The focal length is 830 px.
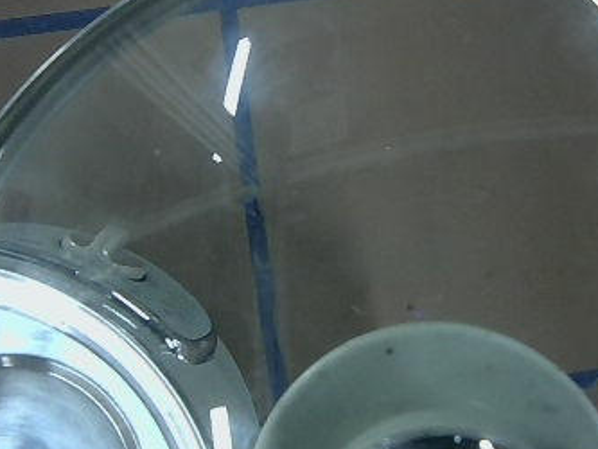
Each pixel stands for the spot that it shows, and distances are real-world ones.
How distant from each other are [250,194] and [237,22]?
0.095 m

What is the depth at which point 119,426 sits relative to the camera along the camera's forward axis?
385mm

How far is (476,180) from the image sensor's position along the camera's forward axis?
455 mm

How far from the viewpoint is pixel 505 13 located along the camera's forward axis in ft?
1.487

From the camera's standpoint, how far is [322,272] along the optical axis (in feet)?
1.504

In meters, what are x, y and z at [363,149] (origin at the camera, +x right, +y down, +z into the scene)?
(0.036, -0.041, 0.458)

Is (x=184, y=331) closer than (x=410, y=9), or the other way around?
(x=184, y=331)

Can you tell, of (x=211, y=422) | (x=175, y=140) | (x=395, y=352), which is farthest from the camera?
(x=175, y=140)

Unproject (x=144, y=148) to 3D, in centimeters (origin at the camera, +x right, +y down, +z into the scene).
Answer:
(-7.8, -3.9, 43.3)

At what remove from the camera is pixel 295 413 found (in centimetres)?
15.9

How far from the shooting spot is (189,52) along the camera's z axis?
44.9cm

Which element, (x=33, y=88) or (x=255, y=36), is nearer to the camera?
(x=33, y=88)

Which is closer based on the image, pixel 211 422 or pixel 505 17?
pixel 211 422

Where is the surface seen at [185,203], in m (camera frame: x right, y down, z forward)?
(-0.060, -0.011, 0.454)

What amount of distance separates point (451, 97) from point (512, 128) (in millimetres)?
38

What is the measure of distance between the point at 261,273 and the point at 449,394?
31.2 cm

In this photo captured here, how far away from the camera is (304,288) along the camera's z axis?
0.459 meters

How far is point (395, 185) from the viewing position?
1.499 ft

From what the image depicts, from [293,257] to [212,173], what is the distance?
63 millimetres

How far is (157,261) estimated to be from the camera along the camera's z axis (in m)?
0.459

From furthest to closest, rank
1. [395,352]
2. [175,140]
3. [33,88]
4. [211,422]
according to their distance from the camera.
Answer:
1. [175,140]
2. [211,422]
3. [33,88]
4. [395,352]

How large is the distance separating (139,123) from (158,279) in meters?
0.089

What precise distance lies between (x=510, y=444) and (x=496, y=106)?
0.342 meters
